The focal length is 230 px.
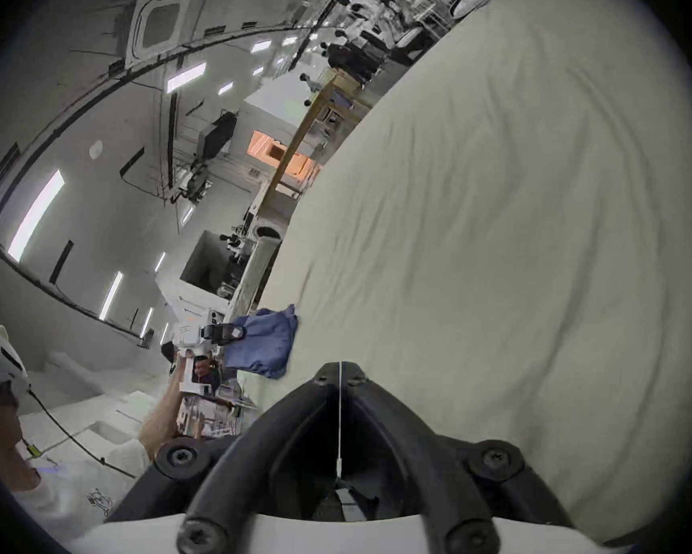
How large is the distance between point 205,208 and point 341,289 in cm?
824.7

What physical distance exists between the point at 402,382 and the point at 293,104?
27.404 ft

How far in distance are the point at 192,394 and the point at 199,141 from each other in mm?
7221

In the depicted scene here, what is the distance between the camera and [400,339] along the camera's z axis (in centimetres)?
21.4

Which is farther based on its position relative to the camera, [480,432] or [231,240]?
[231,240]

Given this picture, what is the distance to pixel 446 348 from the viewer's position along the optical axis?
0.166m

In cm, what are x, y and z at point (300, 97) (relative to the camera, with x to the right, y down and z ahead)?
(-153.3, -616.9, 614.3)

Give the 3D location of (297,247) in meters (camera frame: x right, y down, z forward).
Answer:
(-0.180, -0.109, 0.832)

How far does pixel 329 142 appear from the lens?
5.827 m

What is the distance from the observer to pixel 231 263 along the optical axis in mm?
6741

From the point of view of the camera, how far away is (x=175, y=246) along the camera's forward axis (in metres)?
5.903

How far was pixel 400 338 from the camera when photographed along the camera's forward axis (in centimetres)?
21.4

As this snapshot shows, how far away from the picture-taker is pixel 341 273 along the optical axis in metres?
0.390

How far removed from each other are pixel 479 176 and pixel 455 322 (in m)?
0.149

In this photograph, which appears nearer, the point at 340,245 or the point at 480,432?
the point at 480,432

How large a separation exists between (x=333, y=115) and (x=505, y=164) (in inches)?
280.74

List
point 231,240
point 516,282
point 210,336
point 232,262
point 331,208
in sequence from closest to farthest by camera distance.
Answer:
point 516,282 < point 210,336 < point 331,208 < point 231,240 < point 232,262

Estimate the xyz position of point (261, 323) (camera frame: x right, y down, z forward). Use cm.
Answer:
(-20.5, 11.5, 51.9)

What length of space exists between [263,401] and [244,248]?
623.6cm

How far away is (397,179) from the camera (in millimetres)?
351

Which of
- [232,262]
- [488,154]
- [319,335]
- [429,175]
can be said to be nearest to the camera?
[488,154]

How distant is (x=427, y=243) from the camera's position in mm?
234

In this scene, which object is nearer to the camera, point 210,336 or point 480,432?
point 480,432
